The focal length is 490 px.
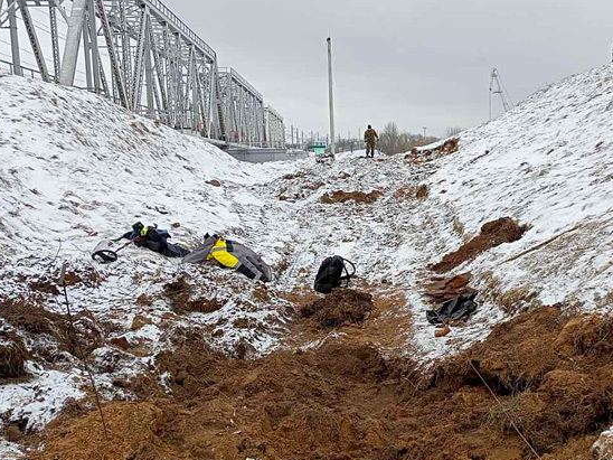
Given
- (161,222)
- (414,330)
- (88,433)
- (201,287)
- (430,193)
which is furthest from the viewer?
(430,193)

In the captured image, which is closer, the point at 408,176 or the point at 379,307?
the point at 379,307

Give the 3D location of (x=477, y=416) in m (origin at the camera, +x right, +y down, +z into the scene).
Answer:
(1.38, 1.50, 3.72)

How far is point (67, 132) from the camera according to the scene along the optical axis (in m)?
14.8

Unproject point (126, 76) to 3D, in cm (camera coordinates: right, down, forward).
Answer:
(-947, -821, 2826)

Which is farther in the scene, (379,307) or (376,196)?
(376,196)

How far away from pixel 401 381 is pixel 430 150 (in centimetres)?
2073

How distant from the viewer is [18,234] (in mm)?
8160

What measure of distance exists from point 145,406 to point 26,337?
167 centimetres

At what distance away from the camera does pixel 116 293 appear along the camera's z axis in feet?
22.7

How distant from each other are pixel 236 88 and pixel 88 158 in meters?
48.2

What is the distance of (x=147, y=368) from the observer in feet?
17.3

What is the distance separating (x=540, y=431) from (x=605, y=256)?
9.76 ft

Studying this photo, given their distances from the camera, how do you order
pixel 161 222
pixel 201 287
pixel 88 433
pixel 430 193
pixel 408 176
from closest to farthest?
pixel 88 433 < pixel 201 287 < pixel 161 222 < pixel 430 193 < pixel 408 176

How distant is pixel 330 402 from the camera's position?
15.2 ft

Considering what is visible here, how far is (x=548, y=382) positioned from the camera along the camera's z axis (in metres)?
3.57

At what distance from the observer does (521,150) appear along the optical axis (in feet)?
48.6

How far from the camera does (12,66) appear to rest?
2061 centimetres

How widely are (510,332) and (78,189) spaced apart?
9688mm

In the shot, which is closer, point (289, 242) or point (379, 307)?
point (379, 307)

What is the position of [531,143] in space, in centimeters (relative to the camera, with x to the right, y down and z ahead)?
(730, -278, 1512)

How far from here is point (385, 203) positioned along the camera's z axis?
51.9 ft

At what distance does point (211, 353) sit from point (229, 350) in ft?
0.85
